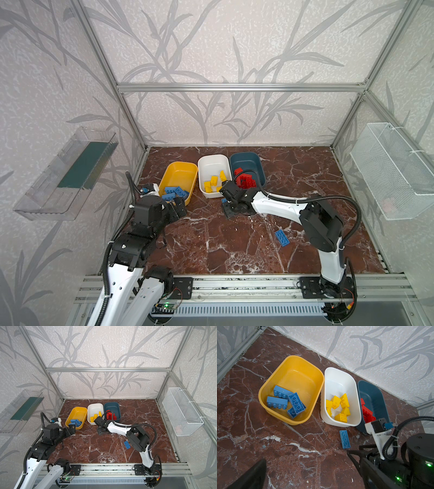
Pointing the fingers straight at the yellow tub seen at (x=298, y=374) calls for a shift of 6.0 cm left and 3.3 cm up.
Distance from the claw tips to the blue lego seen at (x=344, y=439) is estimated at 31.5 cm.
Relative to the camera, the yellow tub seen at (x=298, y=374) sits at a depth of 42.0 cm.
